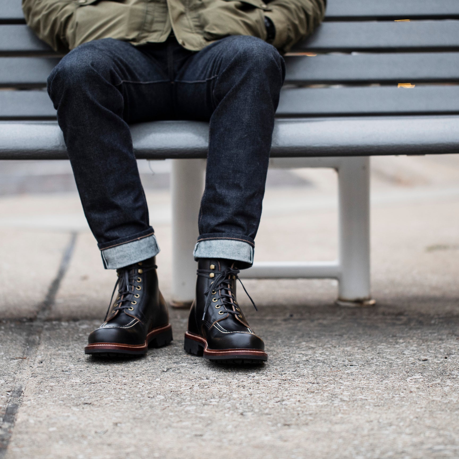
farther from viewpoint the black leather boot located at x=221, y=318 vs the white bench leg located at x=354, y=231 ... The white bench leg
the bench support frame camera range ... 7.0ft
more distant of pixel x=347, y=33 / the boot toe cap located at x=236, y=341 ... Pixel x=347, y=33
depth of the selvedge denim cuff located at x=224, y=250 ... 5.2ft
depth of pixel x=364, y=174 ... 6.9ft
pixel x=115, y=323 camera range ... 5.3ft
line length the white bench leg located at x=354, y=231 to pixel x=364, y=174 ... 0.5ft
